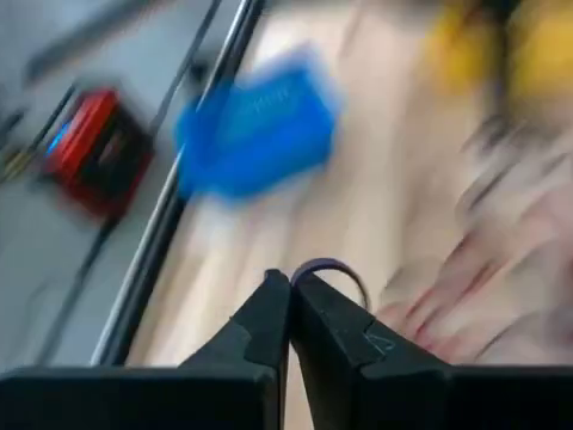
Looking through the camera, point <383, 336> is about 68 mm away.
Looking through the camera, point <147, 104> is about 2043 mm away.
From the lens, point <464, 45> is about 340 mm away.
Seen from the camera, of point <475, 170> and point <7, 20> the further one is point <7, 20>.
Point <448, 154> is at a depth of 360 mm.
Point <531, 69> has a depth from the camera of 347 mm.
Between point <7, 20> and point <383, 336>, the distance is 4732 mm.
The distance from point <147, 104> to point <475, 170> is 2011 mm.
